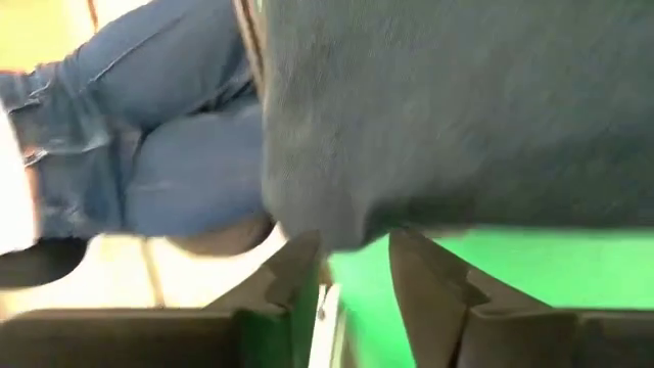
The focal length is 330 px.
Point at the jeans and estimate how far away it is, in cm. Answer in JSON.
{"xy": [135, 113], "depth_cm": 58.7}
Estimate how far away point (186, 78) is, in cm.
56.1
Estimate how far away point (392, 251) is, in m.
0.109
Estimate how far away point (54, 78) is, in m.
0.561
